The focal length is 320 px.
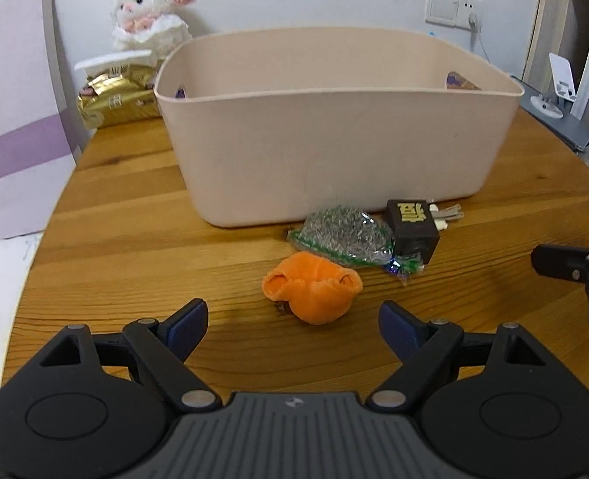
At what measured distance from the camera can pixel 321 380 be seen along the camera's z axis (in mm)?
178

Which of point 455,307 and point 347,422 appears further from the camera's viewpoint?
point 455,307

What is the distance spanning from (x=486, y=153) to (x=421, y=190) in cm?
6.8

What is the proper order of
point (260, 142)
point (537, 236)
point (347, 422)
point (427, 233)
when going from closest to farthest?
point (347, 422)
point (260, 142)
point (427, 233)
point (537, 236)

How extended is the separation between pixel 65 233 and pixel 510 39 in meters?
1.04

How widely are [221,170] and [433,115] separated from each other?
0.14 meters

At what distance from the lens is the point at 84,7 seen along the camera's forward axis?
15.87 inches

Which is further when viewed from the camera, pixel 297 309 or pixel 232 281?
pixel 232 281

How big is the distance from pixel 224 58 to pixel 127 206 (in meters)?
0.19

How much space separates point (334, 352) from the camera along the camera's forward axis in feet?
0.62

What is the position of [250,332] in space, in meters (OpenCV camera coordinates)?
(-0.028, 0.059, 0.200)

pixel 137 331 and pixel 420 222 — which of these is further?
pixel 420 222

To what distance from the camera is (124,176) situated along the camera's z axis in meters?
0.32

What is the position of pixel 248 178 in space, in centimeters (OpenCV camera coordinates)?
(-3.0, -4.0, 21.1)

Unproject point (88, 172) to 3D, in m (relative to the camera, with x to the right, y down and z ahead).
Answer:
(-0.248, -0.077, 0.327)

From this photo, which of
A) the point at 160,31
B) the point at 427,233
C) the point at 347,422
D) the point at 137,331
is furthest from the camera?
the point at 160,31

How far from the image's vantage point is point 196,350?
0.19 m

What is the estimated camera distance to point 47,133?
47.5cm

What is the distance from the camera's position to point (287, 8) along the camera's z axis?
520 mm

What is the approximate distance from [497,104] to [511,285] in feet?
0.46

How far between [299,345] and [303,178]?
10.9 centimetres

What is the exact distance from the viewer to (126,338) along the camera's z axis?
0.09m

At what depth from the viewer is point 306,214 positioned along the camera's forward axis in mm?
248
